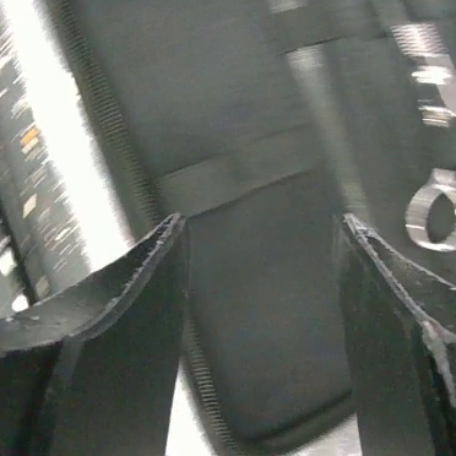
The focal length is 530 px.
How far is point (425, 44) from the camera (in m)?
0.232
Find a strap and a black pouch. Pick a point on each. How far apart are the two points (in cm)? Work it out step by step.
Strap: at (275, 158), depth ~ 23.0 cm
Black pouch: at (264, 27), depth ~ 23.7 cm
Gap in the image plane ~ 5.9 cm
Depth gap = 23.7 - 23.0 = 0.7 cm
Total distance = sqrt(gap in the image plane**2 + depth gap**2) = sqrt(5.9**2 + 0.7**2) = 5.9 cm
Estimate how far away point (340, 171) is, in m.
0.232
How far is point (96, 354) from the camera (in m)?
0.067
